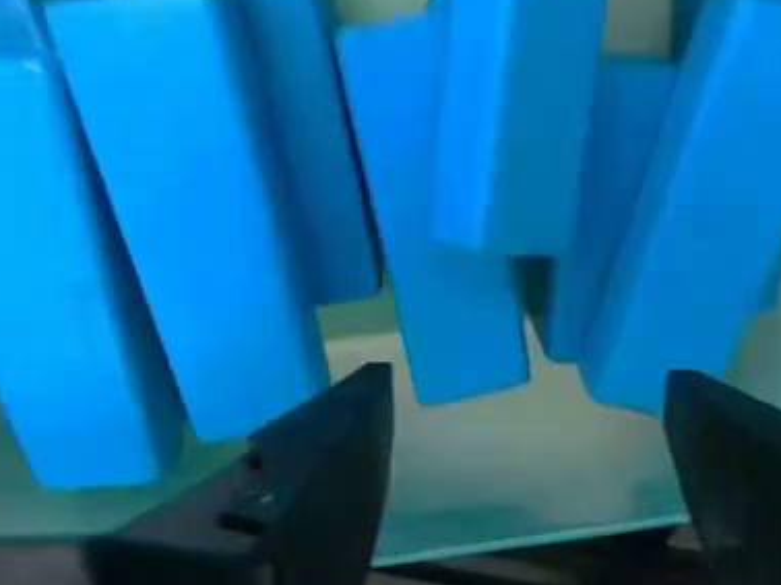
**Question:** What is the Euclidean distance from the gripper fingertips to the long blue block at pixel (151, 40)? Answer in centimeters.
**Answer:** 7.7 centimeters

